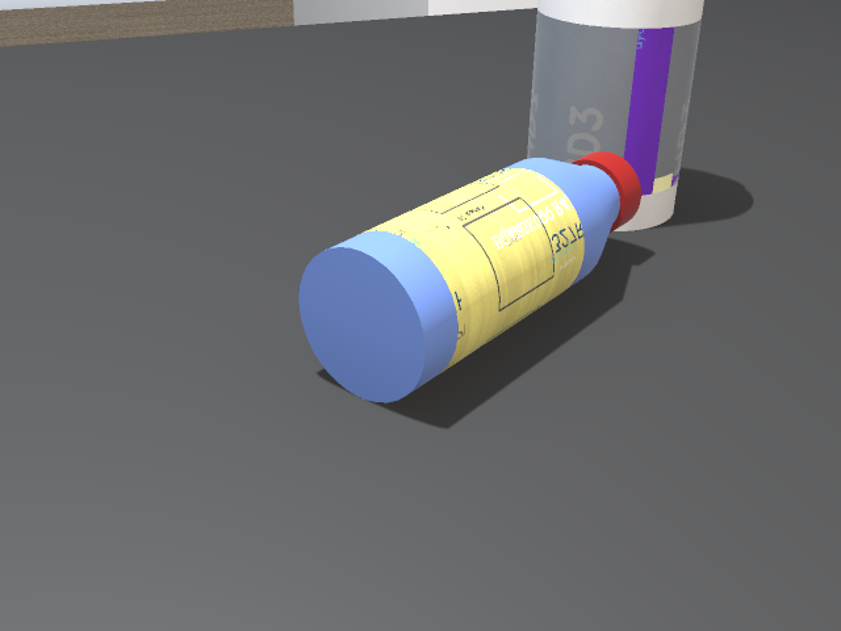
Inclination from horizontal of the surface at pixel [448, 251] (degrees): 36
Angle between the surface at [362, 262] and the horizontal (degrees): 90
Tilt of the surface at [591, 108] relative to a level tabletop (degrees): 90
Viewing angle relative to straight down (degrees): 62
